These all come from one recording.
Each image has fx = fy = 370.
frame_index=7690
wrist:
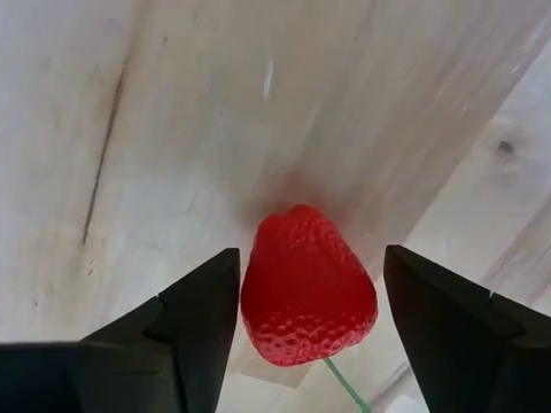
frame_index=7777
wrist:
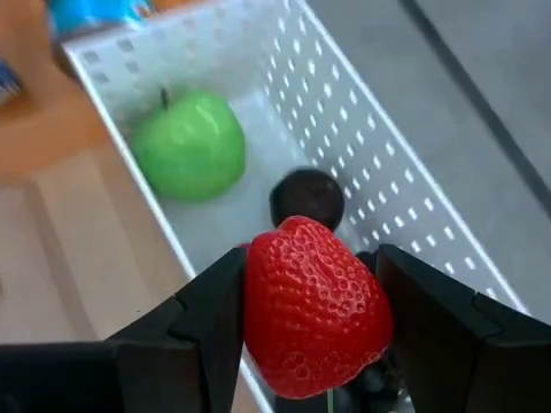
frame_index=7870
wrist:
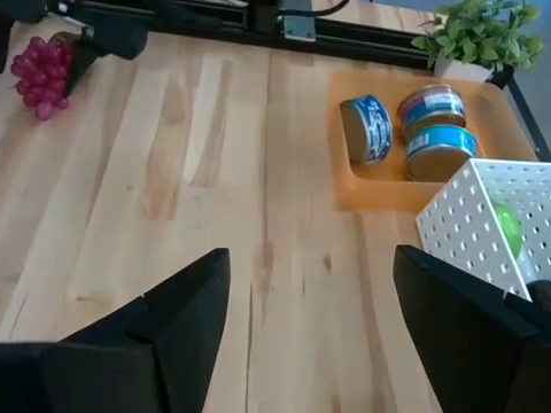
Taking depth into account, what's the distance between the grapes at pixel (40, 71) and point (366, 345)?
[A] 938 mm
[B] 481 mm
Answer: B
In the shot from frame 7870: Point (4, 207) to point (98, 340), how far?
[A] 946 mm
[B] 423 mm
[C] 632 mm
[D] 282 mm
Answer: B
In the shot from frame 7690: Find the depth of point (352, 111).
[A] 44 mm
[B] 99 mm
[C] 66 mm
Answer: B
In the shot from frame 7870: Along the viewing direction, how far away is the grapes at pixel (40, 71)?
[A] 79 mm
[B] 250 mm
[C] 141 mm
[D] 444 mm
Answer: D
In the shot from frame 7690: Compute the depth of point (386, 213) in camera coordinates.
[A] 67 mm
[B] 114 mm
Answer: B
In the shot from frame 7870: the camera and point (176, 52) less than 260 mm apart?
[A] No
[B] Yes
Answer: A
